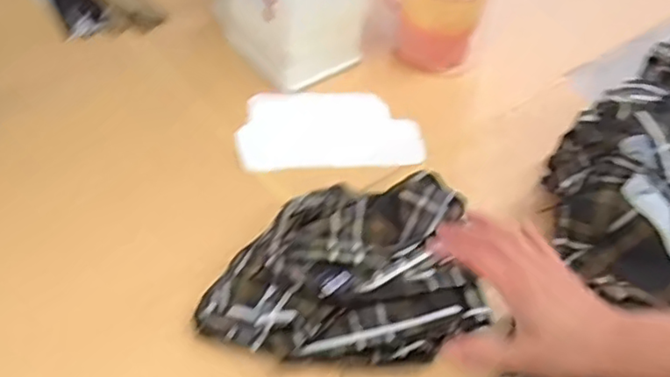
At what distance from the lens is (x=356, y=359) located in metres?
0.581

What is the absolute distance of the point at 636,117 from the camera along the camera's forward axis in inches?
26.55

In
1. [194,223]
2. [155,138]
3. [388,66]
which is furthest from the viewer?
[388,66]

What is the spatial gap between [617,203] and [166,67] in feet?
2.018

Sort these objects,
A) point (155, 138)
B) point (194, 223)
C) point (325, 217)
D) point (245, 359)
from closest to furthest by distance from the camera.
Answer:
point (245, 359) < point (325, 217) < point (194, 223) < point (155, 138)

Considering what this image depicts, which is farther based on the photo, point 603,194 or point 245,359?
point 603,194

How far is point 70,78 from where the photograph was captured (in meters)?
0.855

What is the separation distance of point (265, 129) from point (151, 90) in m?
0.181

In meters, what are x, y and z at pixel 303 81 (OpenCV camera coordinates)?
(-0.043, -0.149, 0.858)

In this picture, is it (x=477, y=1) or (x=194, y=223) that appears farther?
(x=477, y=1)

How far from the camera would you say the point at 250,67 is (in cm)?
89.8

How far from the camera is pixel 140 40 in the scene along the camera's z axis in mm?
916

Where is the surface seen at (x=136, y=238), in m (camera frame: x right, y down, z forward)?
(-0.229, 0.058, 0.714)

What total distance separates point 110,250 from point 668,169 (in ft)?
2.009

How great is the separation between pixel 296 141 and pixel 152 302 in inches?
10.60

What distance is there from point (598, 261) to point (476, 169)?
224 mm

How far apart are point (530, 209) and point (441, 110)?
188 mm

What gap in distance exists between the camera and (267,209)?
73.1 cm

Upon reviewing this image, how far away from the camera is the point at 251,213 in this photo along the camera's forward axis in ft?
2.392

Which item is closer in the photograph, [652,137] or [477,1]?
[652,137]

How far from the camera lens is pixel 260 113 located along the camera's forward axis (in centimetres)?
81.6

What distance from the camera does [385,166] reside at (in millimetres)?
766

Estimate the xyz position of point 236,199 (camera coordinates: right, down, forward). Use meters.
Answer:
(-0.118, 0.013, 0.744)
